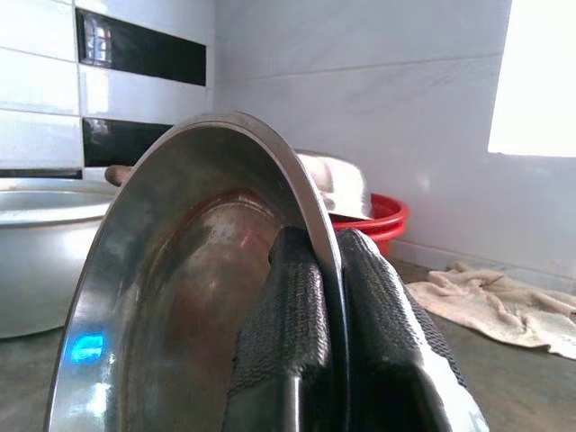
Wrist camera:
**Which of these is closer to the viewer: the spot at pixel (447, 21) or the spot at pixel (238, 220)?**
the spot at pixel (238, 220)

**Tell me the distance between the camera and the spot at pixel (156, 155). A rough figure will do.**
about 0.17 meters

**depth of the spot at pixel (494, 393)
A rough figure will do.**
about 0.30 meters

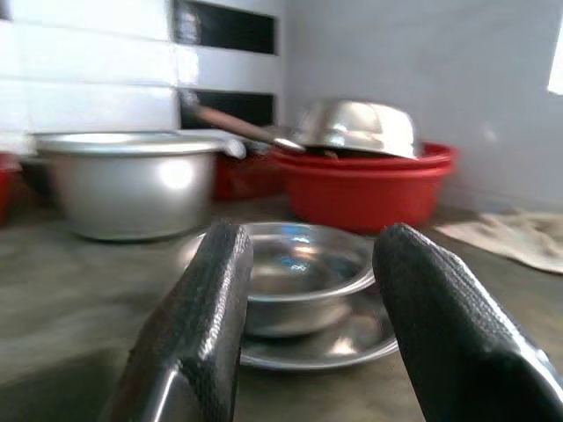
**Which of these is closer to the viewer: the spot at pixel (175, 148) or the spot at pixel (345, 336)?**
the spot at pixel (345, 336)

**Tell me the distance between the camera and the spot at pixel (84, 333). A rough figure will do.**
about 0.27 meters

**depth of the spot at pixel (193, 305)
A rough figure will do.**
about 0.06 meters

